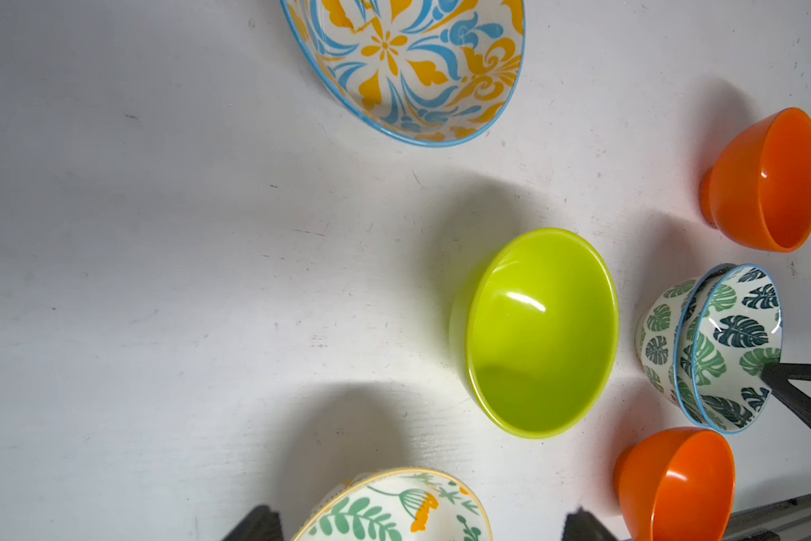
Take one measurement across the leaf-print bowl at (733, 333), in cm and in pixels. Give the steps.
Physical size ≈ 12.0 cm
Edge pixels: (719, 432), (743, 265)
Size in the image = √((743 − 719)² + (432 − 265)²) = 169 px
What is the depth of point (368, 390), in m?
0.226
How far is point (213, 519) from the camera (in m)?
0.194
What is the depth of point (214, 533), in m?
0.195
